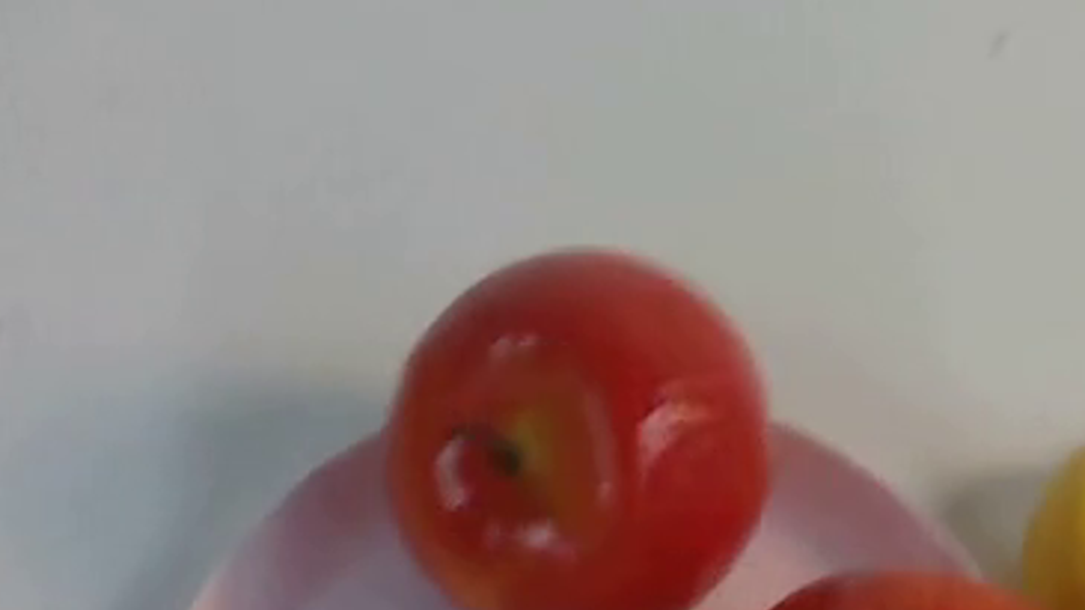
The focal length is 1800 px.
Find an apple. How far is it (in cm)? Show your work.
Position in the image: (575, 444)
Opposite edges: (442, 587), (717, 311)
Size in the image = √((717 - 442)² + (587 - 311)²) = 390 px
Real size ≈ 7.4 cm
Depth = focal length · real size / size in the image = 1800 · 7.4 / 390 = 34.2 cm
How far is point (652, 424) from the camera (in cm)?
32.6
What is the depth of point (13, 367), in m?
0.43
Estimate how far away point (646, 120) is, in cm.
51.1
